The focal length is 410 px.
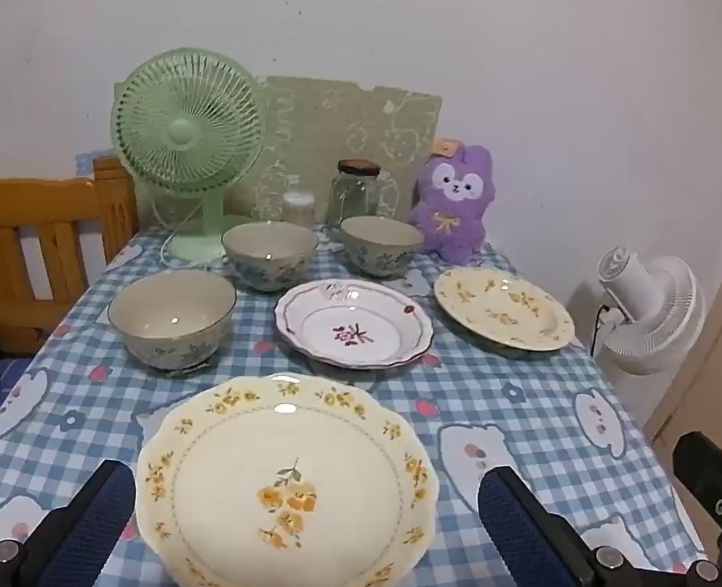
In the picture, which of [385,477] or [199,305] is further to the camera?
[199,305]

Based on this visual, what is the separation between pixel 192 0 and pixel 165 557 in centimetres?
78.1

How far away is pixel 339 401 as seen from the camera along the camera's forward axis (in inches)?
13.60

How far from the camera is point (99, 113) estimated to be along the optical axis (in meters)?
0.60

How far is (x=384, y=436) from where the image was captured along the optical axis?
1.054 ft

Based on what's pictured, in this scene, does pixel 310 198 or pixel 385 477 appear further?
pixel 310 198

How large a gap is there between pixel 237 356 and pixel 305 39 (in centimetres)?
54.9

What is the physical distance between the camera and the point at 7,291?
27.86 inches

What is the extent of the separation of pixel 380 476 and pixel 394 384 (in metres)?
0.13

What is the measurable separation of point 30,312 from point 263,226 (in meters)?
0.67

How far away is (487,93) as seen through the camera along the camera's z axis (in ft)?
2.30

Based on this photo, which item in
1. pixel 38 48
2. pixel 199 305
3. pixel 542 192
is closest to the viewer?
pixel 199 305

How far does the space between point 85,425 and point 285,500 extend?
19.8 centimetres

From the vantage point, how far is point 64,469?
250 mm

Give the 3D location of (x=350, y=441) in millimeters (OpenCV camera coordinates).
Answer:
(-7, 121, 325)

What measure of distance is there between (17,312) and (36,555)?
1.02m

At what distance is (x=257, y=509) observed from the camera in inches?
10.28

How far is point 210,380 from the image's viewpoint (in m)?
0.38

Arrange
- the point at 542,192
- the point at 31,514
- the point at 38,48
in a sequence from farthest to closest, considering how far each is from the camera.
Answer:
the point at 542,192 → the point at 38,48 → the point at 31,514

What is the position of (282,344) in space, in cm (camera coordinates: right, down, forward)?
(-8.6, 5.6, 44.7)

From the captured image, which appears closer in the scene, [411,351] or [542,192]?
[411,351]

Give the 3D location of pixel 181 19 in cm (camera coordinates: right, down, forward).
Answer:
(-28.6, -49.2, 55.7)

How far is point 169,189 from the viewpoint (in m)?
0.53
